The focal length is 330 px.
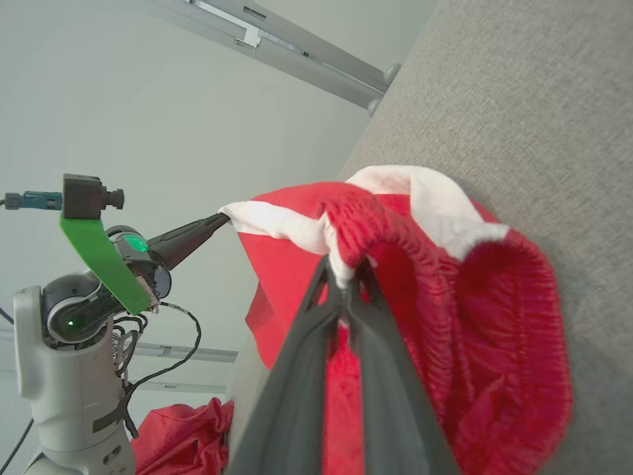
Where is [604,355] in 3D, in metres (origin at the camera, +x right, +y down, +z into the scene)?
(0.085, 0.035, 0.090)

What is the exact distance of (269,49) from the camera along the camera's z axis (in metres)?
0.45

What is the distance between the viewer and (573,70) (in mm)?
123

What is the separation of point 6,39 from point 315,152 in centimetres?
44.4

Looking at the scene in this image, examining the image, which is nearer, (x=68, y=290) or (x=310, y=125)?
(x=68, y=290)

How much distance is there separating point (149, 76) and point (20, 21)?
15.6 centimetres

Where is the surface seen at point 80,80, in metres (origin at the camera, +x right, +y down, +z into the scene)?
(-0.337, -0.224, 0.464)

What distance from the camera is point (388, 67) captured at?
45.7 cm

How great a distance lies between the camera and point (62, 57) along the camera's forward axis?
0.44 m

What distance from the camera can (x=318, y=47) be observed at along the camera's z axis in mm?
443

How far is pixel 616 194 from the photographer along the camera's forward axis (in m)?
0.10

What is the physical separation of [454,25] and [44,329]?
383 millimetres

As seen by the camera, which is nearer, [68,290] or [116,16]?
[68,290]

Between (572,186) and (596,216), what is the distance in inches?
0.59

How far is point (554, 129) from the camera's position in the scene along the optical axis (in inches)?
4.88

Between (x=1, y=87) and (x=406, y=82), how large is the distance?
0.57 metres

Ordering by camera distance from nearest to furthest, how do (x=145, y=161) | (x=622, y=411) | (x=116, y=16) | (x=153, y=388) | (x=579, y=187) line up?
(x=622, y=411) < (x=579, y=187) < (x=116, y=16) < (x=145, y=161) < (x=153, y=388)

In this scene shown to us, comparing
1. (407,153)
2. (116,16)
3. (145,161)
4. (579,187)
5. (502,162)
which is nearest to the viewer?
(579,187)

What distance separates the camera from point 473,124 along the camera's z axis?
0.552ft

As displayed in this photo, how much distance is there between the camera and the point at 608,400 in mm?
86

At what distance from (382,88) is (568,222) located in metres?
0.42

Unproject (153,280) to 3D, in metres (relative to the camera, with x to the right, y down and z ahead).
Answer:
(-0.138, 0.037, 0.280)
